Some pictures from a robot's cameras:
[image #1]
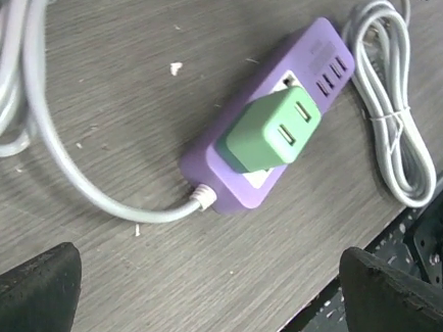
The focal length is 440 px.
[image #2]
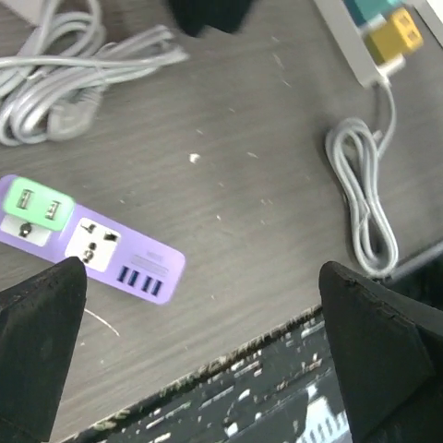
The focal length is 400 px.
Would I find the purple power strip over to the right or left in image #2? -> left
